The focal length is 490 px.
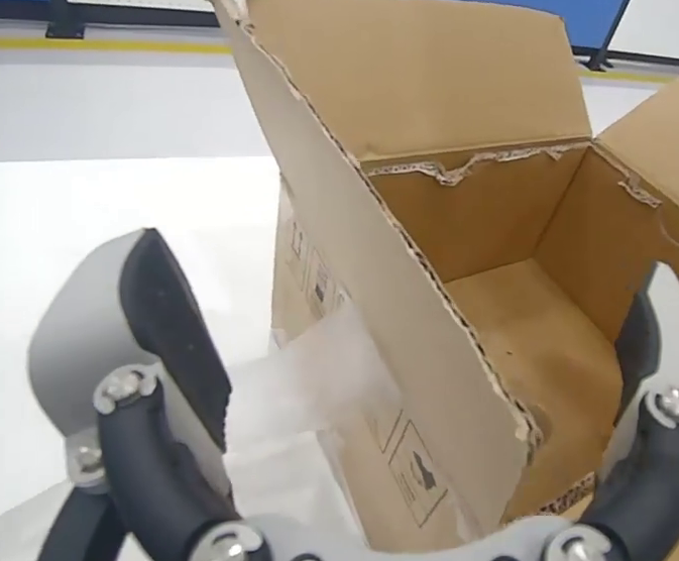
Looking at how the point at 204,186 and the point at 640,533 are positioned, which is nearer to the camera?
the point at 640,533

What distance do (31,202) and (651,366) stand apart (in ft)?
1.797

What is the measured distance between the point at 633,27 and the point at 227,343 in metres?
3.229

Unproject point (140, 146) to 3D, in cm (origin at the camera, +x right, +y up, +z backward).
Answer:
(-64.8, 43.7, -161.8)

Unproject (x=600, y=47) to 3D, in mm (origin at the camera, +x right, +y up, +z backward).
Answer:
(1555, 1393, -2607)

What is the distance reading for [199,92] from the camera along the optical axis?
1.884m

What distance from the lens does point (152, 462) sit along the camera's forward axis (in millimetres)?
79

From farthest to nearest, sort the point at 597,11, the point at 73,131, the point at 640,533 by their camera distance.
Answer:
the point at 597,11 → the point at 73,131 → the point at 640,533

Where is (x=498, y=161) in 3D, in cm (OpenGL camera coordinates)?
(13.6, 10.1, -39.5)

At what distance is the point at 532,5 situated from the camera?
2.357m

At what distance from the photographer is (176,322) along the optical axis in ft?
0.363

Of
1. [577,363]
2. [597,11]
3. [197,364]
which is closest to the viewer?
[197,364]

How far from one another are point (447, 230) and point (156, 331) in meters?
0.361

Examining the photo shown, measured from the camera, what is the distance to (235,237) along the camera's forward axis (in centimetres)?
49.8

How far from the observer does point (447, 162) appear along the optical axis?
370mm

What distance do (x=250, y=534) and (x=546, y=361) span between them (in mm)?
415

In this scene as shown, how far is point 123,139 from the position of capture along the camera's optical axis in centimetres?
162.7

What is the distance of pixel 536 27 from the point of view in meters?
0.400

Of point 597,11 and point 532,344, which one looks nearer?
point 532,344

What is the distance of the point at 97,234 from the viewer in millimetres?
474

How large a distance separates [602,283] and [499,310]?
105 millimetres

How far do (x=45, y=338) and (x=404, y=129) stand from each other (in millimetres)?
303
